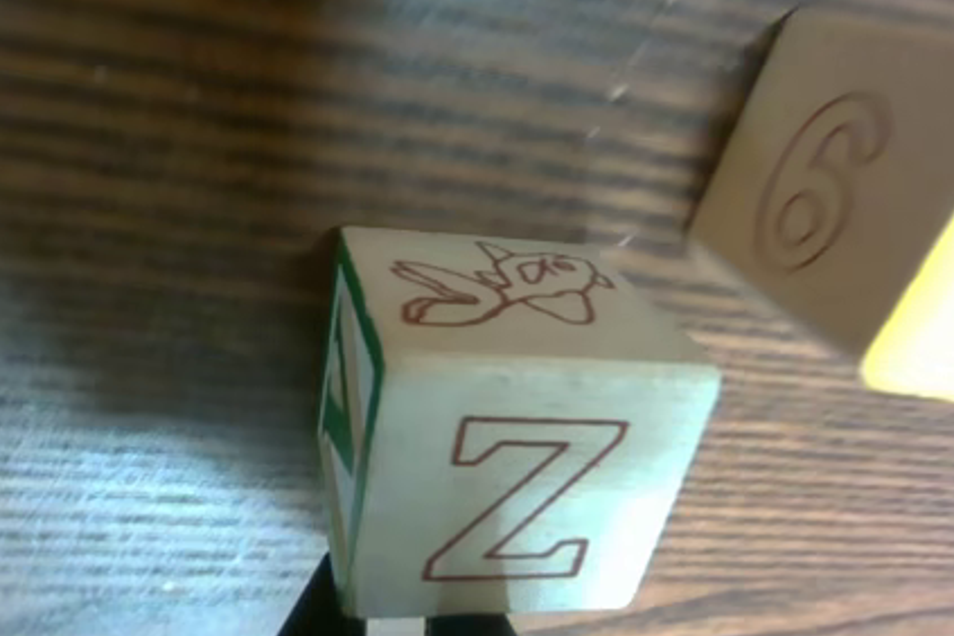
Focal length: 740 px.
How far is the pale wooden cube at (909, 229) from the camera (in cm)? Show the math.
Real size ≈ 3.1 cm
Opposite edges: (888, 388), (937, 32)
Apparent size = √((937 − 888)² + (388 − 32)²) = 359 px
Depth = focal length × real size ÷ apparent size = 740 × 3.1 ÷ 359 = 6.4 cm
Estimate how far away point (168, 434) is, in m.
0.09
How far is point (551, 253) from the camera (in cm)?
8.4
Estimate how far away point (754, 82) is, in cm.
8.2
